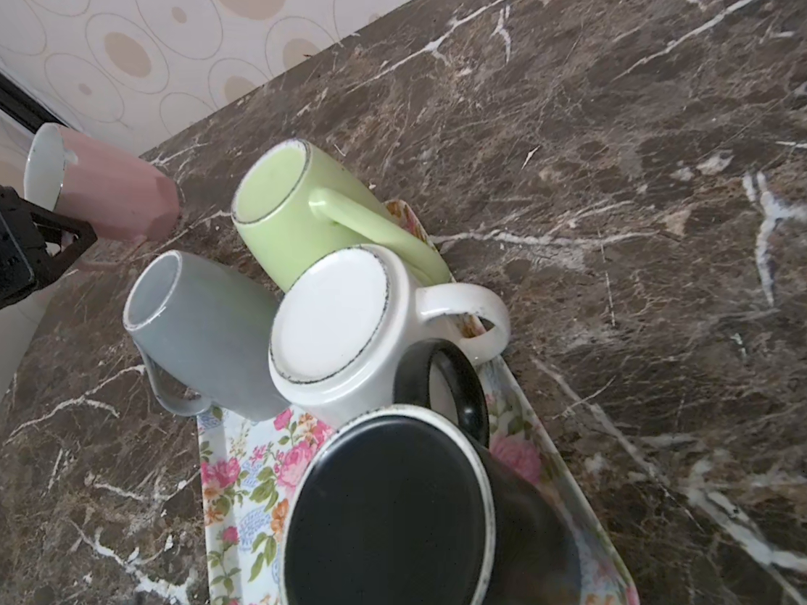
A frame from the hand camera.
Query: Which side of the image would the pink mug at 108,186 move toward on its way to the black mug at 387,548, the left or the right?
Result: Right
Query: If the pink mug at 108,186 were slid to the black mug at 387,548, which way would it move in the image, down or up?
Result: Down
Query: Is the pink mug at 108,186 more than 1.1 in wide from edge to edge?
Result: Yep
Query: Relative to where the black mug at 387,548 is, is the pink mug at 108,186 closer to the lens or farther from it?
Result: Farther
